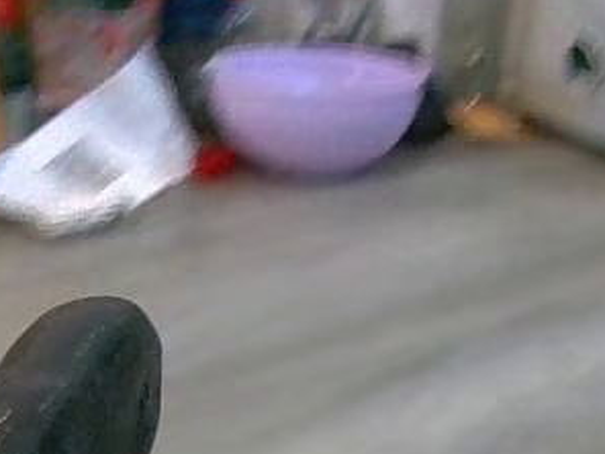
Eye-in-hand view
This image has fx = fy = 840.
How far is the point at (43, 191) from me, looking through this camera?
0.453 m

What's the distance to the point at (5, 91) from the camera position?
0.495 m

Compare the depth of the point at (219, 93) and the point at (84, 236); which is closer to the camera?
the point at (84, 236)

Is the distance from the camera to the point at (72, 395) greater than the distance to the point at (307, 52)? Yes or no?
no

How far away does the point at (68, 426) sit from the point where this was shot?
0.073 m

If I drew a straight line from the point at (5, 91) to the point at (84, 236), how long would it be?
0.118 m

distance the point at (307, 52) and the point at (68, 426)
0.535 m

